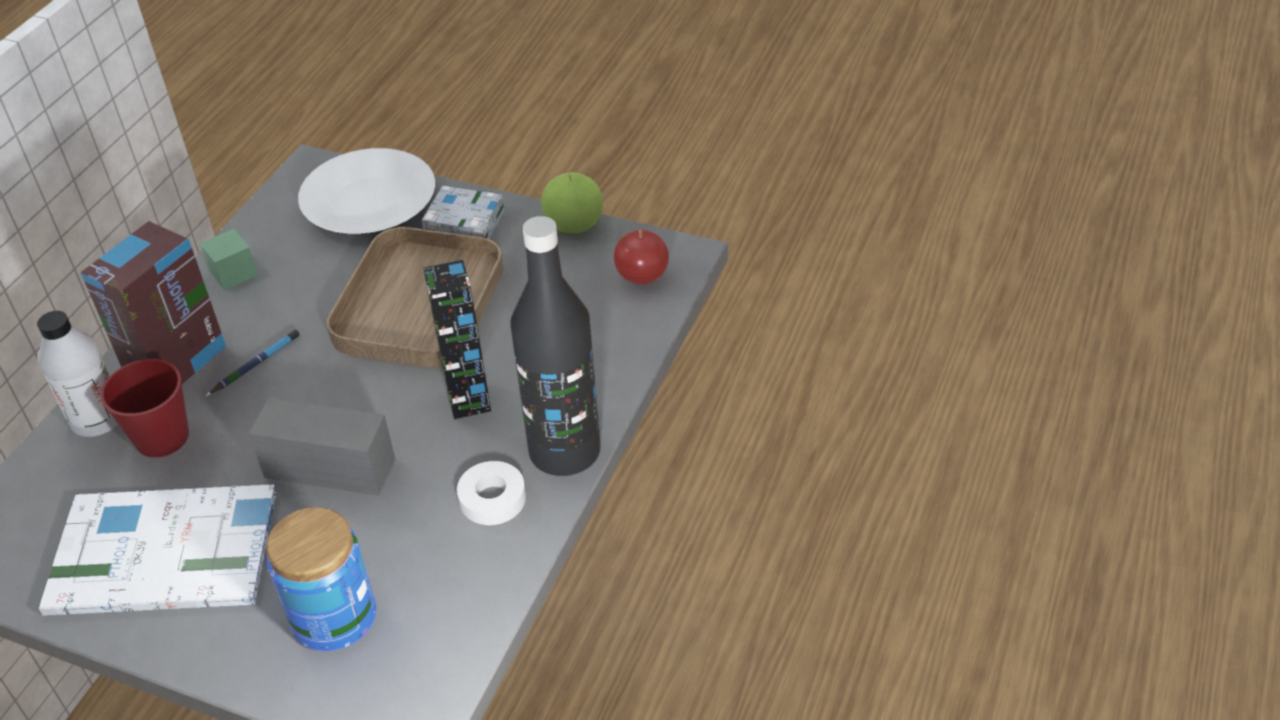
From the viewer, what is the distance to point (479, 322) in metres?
1.592

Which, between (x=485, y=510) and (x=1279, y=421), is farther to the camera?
(x=1279, y=421)

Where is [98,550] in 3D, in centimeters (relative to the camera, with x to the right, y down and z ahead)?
(-53.4, 18.8, 136.5)

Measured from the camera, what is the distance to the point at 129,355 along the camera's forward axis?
149.9cm

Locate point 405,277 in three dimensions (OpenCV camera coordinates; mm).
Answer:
(-279, -98, 1647)

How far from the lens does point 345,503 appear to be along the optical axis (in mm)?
1410

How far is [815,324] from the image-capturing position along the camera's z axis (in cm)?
255.8

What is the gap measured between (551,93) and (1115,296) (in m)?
1.302

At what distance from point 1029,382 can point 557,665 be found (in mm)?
983

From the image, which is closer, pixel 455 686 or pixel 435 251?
pixel 455 686

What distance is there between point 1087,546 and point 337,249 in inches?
49.52

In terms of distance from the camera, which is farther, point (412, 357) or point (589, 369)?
point (412, 357)

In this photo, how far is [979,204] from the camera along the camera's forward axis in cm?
278.5

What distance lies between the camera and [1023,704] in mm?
1991

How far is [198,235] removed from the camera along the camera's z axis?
2044 mm

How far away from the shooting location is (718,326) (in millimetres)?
2564

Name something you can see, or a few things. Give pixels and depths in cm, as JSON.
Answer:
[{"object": "cube", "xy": [229, 259], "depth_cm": 162.6}, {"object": "jar", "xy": [320, 578], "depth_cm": 121.0}]

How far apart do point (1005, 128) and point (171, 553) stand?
2.140 metres
